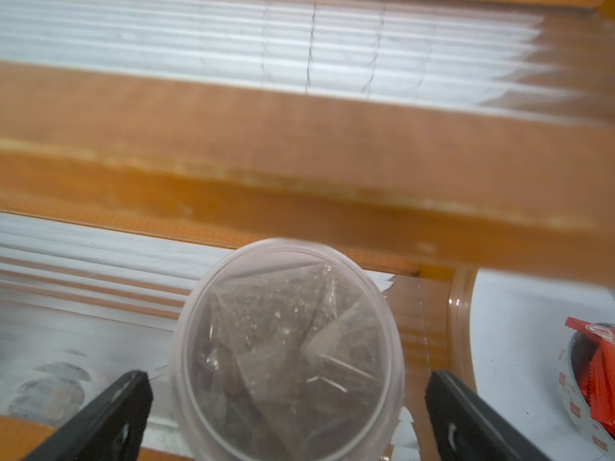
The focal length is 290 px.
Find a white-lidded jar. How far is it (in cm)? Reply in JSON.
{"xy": [287, 355], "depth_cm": 9.4}
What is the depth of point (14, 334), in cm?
31.0
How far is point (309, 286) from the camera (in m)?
0.11
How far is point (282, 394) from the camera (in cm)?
8.8
